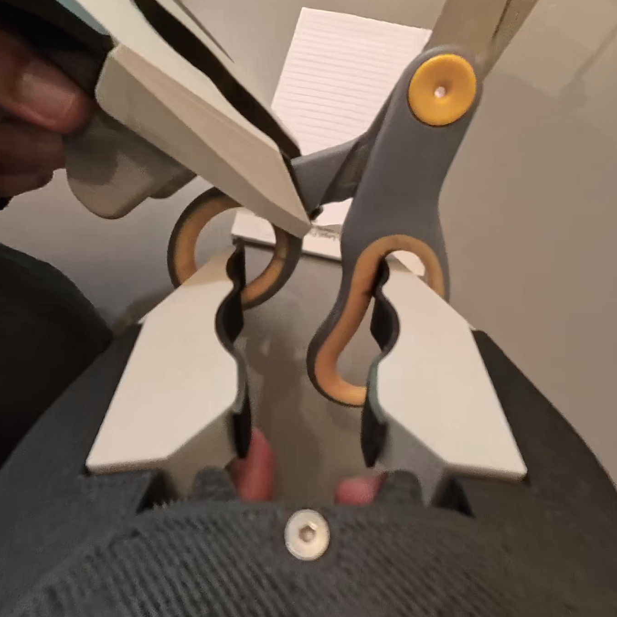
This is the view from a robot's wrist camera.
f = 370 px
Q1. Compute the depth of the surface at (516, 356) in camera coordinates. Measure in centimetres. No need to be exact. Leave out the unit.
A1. 22

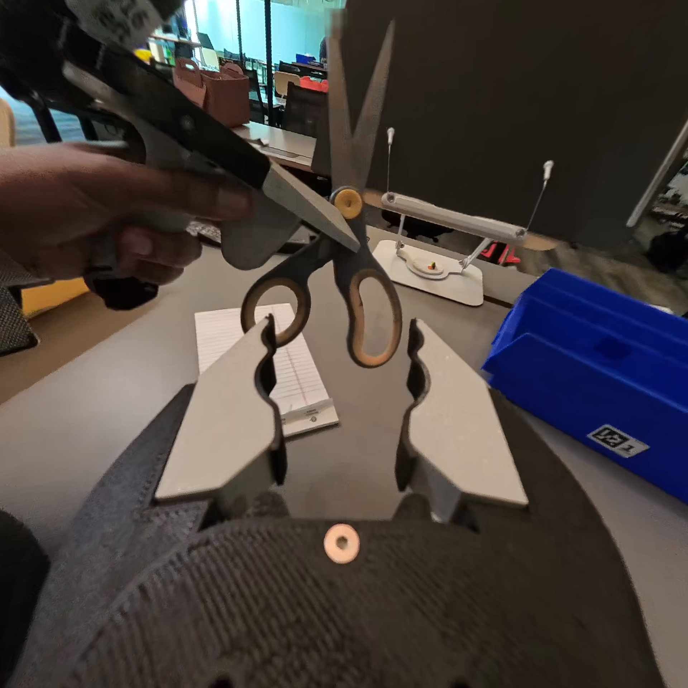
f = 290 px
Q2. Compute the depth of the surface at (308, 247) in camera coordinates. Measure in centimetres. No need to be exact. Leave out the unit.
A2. 18

